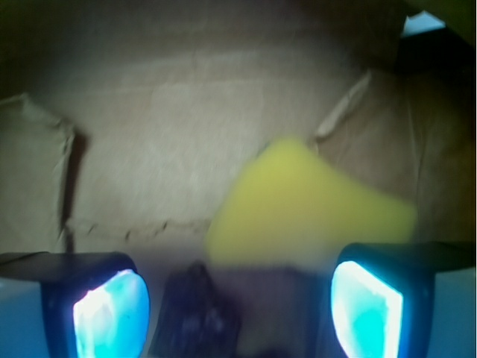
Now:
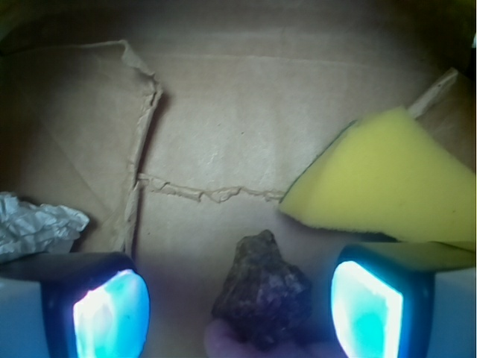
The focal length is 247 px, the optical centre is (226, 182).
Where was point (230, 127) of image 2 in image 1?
[150, 162]
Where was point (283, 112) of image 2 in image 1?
[202, 139]
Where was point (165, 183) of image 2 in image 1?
[93, 225]
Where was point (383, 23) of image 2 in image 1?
[295, 31]
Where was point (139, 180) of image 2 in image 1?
[65, 227]
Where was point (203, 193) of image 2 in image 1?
[131, 231]
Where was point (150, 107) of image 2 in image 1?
[63, 154]
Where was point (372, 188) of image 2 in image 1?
[273, 221]
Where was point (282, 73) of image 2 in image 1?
[196, 99]
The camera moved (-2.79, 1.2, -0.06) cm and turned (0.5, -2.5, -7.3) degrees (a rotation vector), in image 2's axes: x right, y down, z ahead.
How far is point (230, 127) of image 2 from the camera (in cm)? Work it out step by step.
Same point in image 1: (150, 162)
Lens distortion: small
Without the rotation = (150, 162) rotated by (-0.5, 2.5, 7.3) degrees = (165, 156)
Parallax in x = 165 - 230 = -65 px
Pixels from centre = 165 - 226 = -61 px
Depth = (focal length × move right - pixels from centre × move ahead) / parallax = (247 × (-2.79) - (-61) × (-0.06)) / (-65) = (-689.13 - 3.66) / (-65) = -692.79 / (-65) = 10.7 cm
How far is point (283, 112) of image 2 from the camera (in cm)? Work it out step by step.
Same point in image 1: (202, 139)
Lens distortion: small
Without the rotation = (202, 139) rotated by (-0.5, 2.5, 7.3) degrees = (218, 139)
Parallax in x = 218 - 283 = -65 px
Pixels from centre = 218 - 226 = -8 px
Depth = (focal length × move right - pixels from centre × move ahead) / parallax = (247 × (-2.79) - (-8) × (-0.06)) / (-65) = (-689.13 - 0.48) / (-65) = -689.61 / (-65) = 10.6 cm
